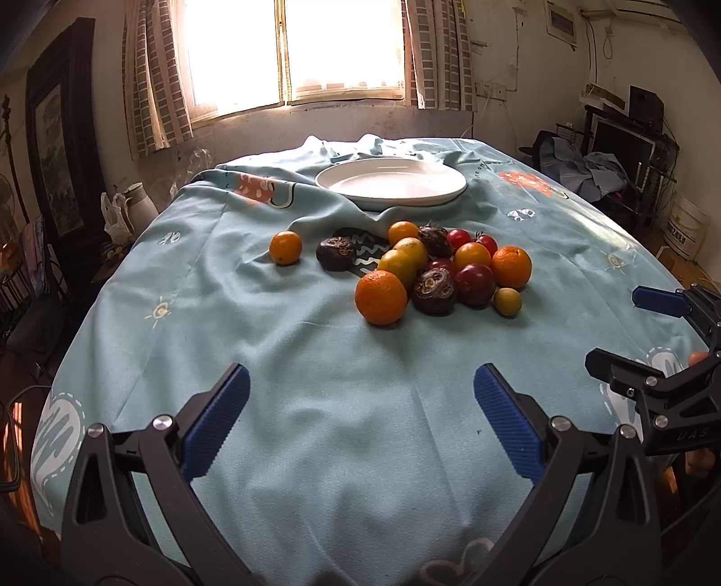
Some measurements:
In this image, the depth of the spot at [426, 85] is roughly 0.866 metres.
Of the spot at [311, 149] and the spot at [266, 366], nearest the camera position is the spot at [266, 366].
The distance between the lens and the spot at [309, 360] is 0.205 metres.
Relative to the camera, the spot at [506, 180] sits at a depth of 0.473 metres.
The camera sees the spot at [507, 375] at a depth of 0.179 metres.
